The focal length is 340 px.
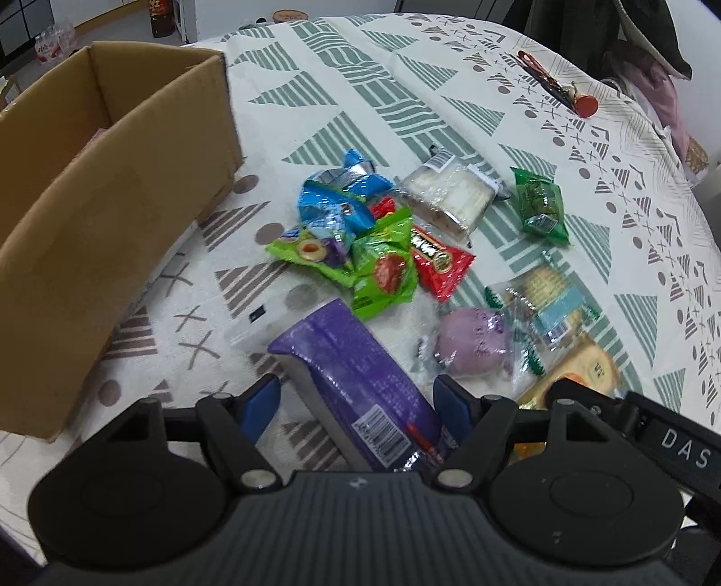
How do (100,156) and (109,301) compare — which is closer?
(100,156)

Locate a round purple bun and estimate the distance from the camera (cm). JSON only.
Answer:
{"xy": [473, 342], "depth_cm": 16.1}

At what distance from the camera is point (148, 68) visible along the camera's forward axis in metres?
0.136

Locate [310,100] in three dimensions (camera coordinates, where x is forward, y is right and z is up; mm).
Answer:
(256, -41, 176)

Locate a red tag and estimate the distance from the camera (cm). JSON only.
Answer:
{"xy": [586, 106], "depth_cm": 34.3}

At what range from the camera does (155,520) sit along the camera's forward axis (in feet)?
0.137

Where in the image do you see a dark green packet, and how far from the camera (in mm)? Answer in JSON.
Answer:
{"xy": [538, 205], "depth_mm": 214}

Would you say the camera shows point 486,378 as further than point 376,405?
Yes

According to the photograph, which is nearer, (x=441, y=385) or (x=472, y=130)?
(x=441, y=385)

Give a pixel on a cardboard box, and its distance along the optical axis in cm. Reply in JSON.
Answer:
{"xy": [104, 189], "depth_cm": 9.8}

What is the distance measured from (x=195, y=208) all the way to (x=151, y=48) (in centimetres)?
10.7

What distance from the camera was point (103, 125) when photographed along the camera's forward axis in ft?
0.615

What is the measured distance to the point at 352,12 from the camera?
3.578ft

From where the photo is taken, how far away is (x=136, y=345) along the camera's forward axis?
0.502ft

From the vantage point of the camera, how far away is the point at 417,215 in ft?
0.663

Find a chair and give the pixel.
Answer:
(631, 35)

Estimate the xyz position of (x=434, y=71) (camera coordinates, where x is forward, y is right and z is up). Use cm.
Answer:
(30.8, 8.7, 25.8)

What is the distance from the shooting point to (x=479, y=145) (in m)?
0.258

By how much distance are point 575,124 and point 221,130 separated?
16.91 inches

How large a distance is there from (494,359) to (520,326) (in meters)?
0.031

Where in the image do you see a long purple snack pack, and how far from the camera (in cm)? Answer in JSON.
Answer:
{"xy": [360, 383], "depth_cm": 13.1}

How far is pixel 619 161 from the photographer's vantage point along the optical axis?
12.61 inches

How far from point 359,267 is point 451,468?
0.118m
